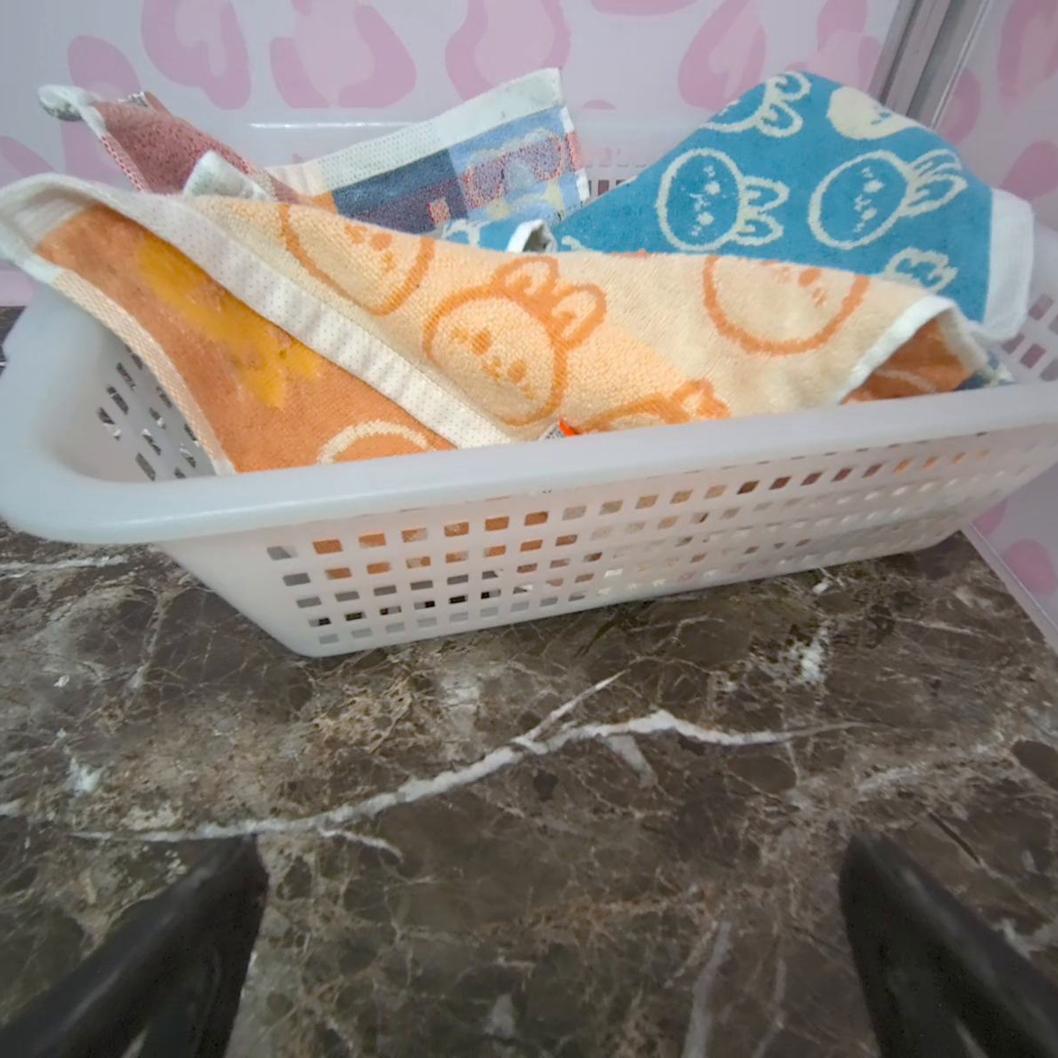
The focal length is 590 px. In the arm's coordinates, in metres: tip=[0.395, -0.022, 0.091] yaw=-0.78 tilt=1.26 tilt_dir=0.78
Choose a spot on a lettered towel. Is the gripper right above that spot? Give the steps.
Lettered towel: pixel (466, 174)
Where the gripper would land: (529, 987)
Gap right in the image: about -0.038 m
Gap up in the image: about 0.299 m
Image right, in the arm's axes = (cos(yaw), sin(yaw)) = (cos(-0.78), sin(-0.78)) = (0.711, -0.703)
Image up, in the arm's axes = (-sin(yaw), cos(yaw)) = (0.703, 0.711)
Move = gap right * image right + gap up * image up = -0.038 * (0.711, -0.703) + 0.299 * (0.703, 0.711) = (0.183, 0.239) m
Goal = tip + move = (0.395, -0.022) + (0.183, 0.239) = (0.578, 0.217) m
Distance to move = sqrt(0.183^2 + 0.239^2) = 0.301 m
Lined up (within 0.02 m)? 0.301 >= 0.02, so no
